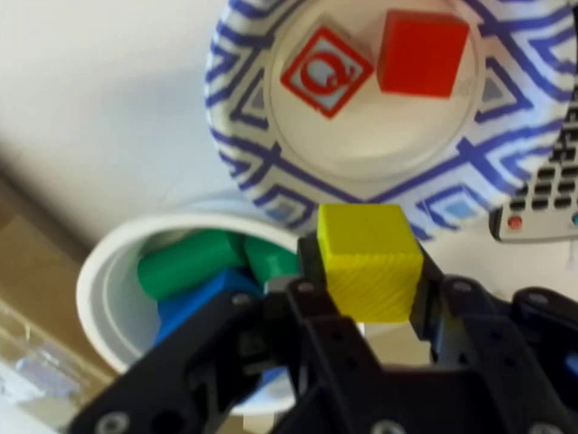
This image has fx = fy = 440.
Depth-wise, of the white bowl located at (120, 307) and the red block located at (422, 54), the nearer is the red block.
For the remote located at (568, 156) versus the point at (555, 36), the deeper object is the remote located at (568, 156).
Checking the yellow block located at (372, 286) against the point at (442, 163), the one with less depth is the yellow block located at (372, 286).
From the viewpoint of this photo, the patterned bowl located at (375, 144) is 232 mm away.
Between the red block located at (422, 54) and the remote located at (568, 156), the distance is 87 mm.
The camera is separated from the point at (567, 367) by 112 mm.
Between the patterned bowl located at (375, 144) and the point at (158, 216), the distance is 116 mm.
